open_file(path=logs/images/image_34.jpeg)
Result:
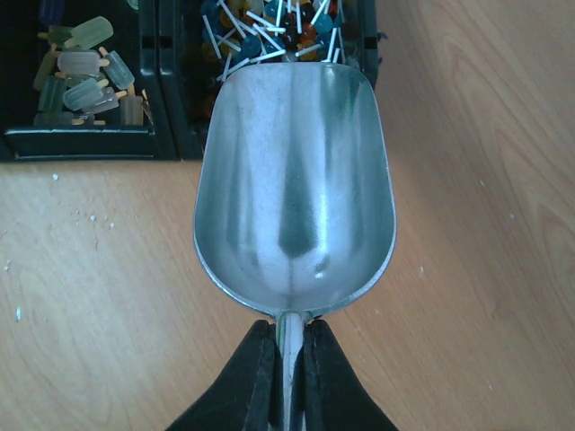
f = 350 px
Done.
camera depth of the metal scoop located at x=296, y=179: 11.6cm
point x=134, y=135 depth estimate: 22.0cm
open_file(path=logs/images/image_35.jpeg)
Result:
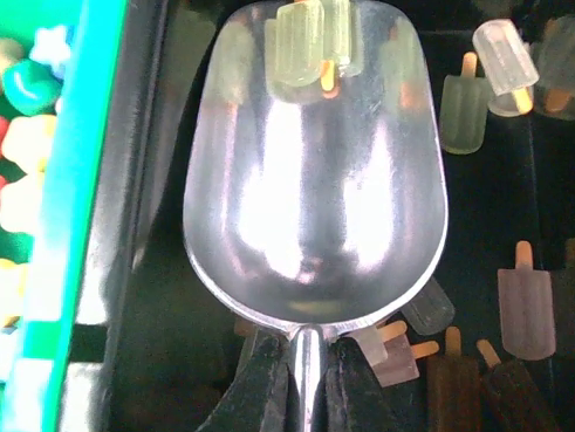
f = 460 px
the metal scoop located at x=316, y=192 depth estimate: 11.4cm
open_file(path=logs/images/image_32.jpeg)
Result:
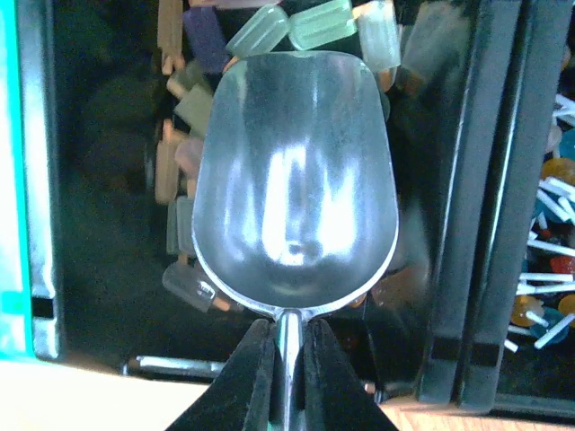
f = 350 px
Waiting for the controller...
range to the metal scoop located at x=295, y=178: 11.1cm
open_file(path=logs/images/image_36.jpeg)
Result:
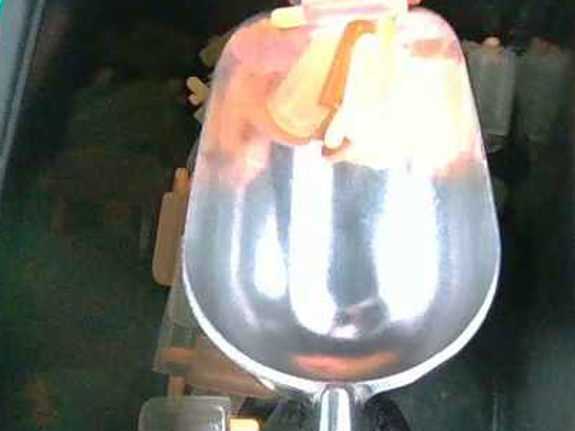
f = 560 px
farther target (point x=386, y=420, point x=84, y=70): point x=84, y=70
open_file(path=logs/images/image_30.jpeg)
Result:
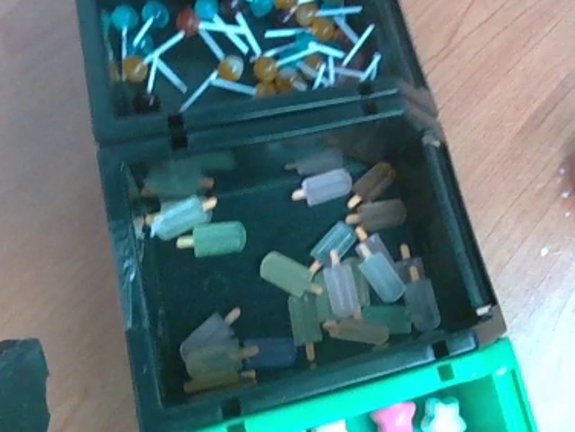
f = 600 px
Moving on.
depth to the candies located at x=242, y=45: 35.6cm
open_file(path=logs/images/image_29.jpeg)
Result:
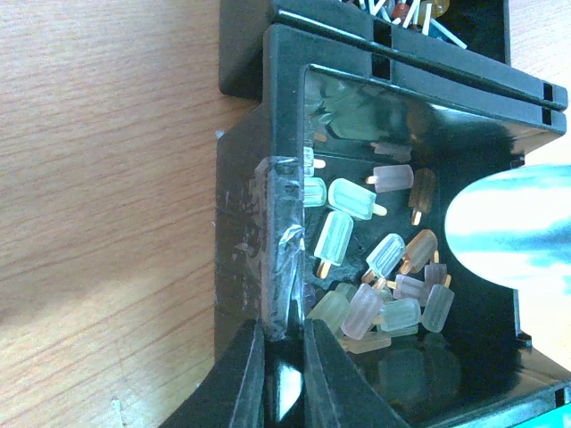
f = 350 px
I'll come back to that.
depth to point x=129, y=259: 13.9cm
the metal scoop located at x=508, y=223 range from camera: 14.8cm
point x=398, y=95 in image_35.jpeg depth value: 11.7cm
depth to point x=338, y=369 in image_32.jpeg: 6.6cm
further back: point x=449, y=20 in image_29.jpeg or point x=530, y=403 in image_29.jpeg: point x=449, y=20 in image_29.jpeg
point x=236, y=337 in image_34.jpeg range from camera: 26.6cm
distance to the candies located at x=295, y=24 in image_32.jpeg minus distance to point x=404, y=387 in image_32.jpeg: 3.4cm
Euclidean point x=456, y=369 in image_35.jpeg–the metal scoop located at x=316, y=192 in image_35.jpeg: 7.3cm
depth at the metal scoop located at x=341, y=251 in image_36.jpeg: 10.8cm
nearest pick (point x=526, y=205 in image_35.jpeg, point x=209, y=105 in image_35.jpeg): point x=209, y=105 in image_35.jpeg
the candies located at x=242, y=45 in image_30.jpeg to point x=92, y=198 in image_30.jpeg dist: 12.4cm
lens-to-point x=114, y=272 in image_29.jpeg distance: 13.6cm
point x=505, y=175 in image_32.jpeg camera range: 8.1cm
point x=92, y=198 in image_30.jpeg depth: 33.1cm
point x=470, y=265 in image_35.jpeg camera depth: 14.6cm
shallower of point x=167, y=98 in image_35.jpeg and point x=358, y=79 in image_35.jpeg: point x=167, y=98 in image_35.jpeg
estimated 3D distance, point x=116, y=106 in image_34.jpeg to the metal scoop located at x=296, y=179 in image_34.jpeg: 20.7cm
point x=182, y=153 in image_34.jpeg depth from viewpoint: 23.8cm
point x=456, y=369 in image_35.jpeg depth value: 13.9cm
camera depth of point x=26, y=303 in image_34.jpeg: 25.9cm
